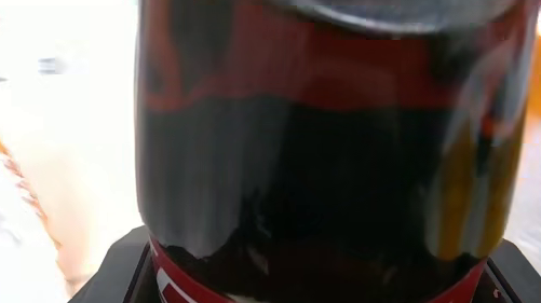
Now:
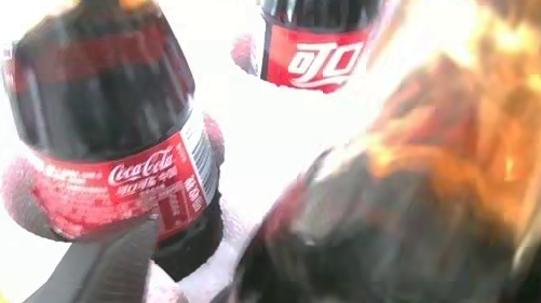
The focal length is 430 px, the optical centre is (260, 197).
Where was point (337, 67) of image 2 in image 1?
out of view
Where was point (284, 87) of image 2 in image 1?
out of view
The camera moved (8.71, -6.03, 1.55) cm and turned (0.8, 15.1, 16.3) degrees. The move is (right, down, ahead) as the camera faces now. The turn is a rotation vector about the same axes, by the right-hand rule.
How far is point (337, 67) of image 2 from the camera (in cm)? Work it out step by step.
Match in image 1: out of view, so can't triangulate
Depth by eye ≈ 16.7 cm
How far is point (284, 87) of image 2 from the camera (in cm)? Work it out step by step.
Match in image 1: out of view, so can't triangulate
Depth by eye ≈ 16.7 cm
